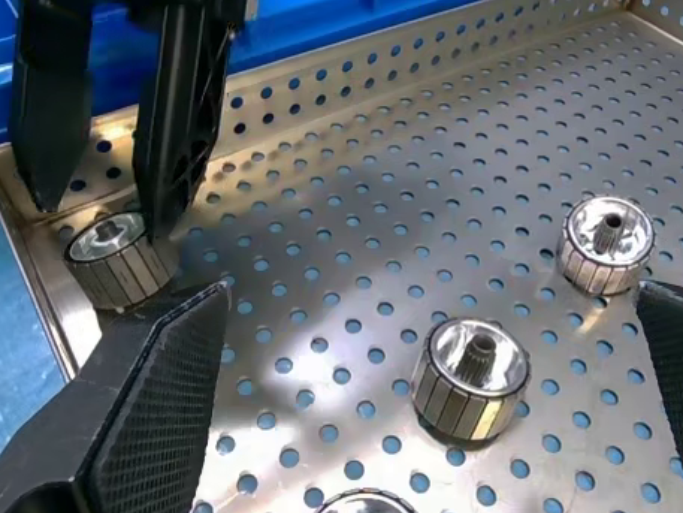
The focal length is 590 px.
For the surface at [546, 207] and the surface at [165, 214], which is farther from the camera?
The surface at [546, 207], by depth.
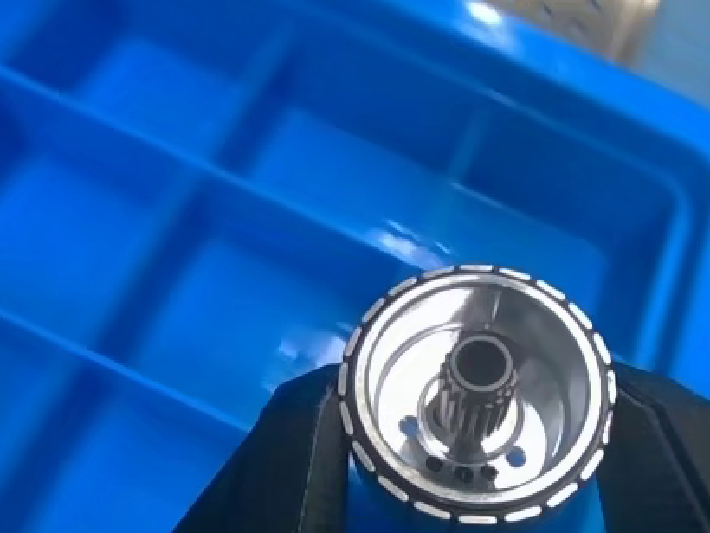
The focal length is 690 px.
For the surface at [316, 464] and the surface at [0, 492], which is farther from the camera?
The surface at [0, 492], by depth.
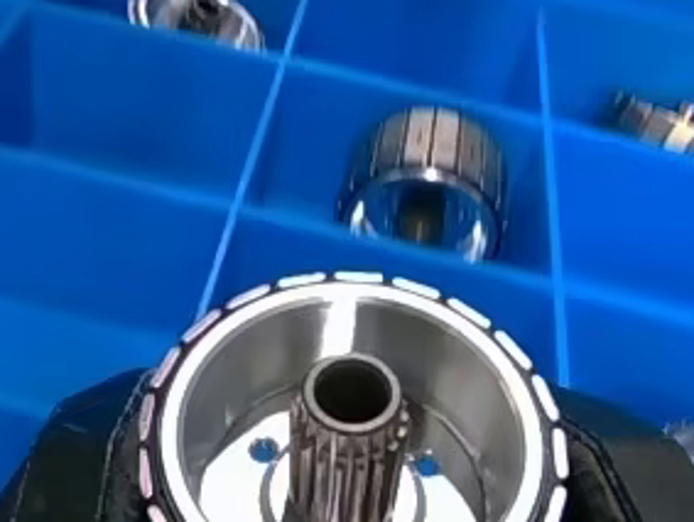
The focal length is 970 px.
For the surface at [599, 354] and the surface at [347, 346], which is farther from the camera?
The surface at [599, 354], by depth.
